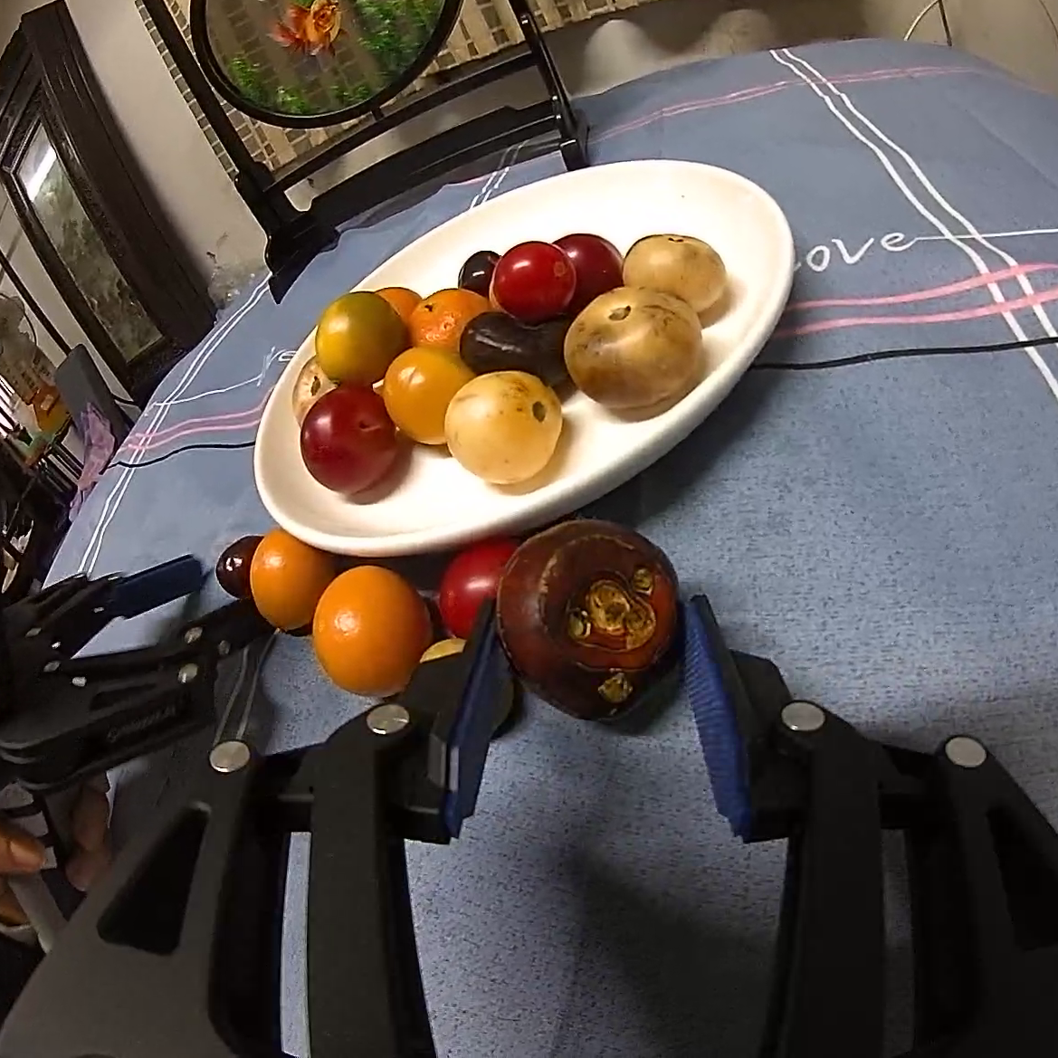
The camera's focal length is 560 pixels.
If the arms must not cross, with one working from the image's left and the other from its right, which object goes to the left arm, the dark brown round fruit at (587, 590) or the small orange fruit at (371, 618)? the small orange fruit
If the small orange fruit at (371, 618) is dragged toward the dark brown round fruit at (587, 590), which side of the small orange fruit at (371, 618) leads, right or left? right
